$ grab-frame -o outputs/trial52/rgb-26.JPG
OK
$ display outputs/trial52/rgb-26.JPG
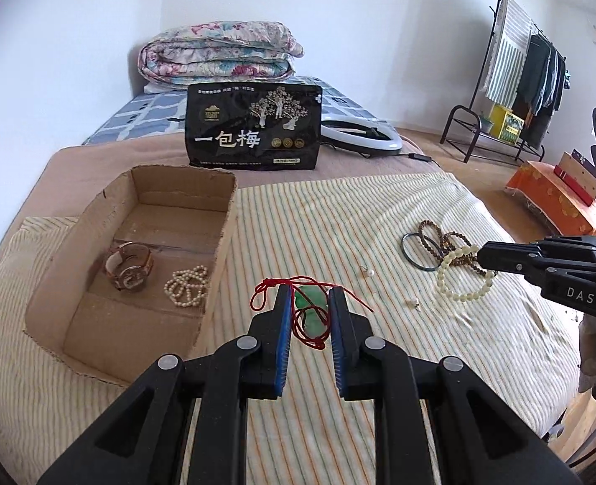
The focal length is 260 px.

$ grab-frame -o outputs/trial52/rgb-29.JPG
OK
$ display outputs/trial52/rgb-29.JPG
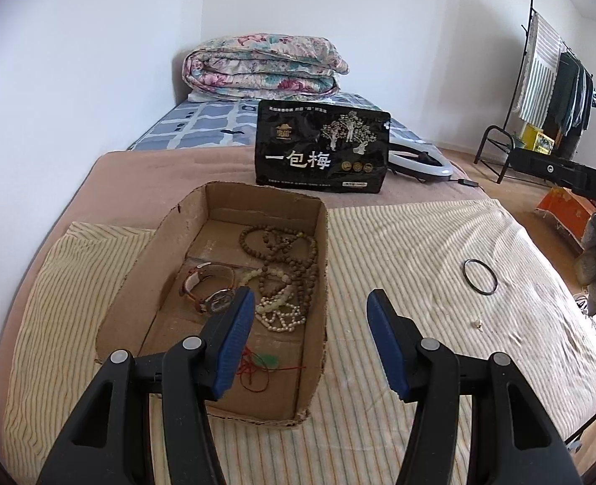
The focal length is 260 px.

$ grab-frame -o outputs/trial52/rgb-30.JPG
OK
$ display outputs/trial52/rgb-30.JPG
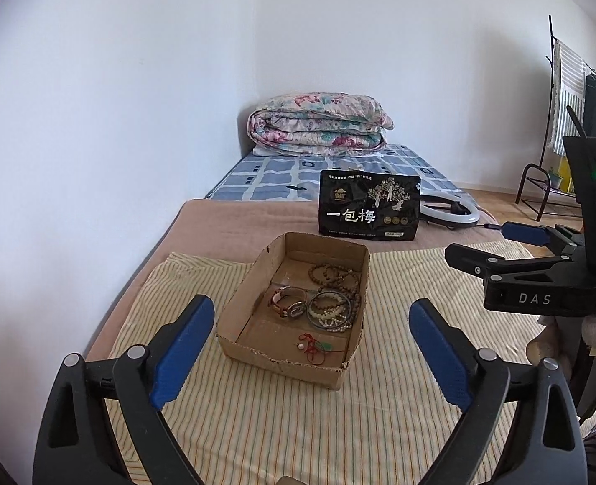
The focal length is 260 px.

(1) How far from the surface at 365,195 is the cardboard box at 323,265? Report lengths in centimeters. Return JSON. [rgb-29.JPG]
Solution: {"result_cm": 26.4}
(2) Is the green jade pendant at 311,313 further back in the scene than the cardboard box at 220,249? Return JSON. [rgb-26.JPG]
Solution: {"result": false}
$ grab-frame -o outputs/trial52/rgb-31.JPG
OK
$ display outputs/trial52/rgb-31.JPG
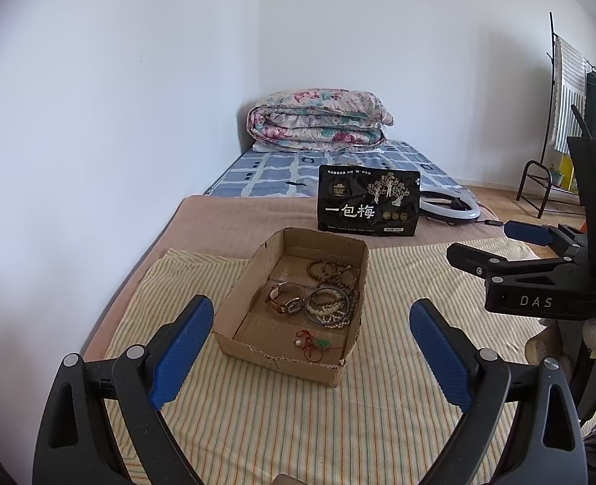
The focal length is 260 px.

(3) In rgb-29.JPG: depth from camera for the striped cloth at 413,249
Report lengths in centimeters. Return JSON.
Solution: {"result_cm": 35.1}
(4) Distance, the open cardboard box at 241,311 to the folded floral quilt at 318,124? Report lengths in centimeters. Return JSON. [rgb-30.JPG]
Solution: {"result_cm": 109.1}
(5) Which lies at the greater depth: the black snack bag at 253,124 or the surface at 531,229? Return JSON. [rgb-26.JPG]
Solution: {"result": "surface at 531,229"}
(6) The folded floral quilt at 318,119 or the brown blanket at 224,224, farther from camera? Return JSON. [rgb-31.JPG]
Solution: {"result": "folded floral quilt"}
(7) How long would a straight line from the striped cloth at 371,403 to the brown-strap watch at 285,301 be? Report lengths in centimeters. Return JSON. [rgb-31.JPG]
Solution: {"result_cm": 20.8}
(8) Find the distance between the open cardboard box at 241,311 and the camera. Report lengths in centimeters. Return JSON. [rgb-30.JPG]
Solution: {"result_cm": 36.4}
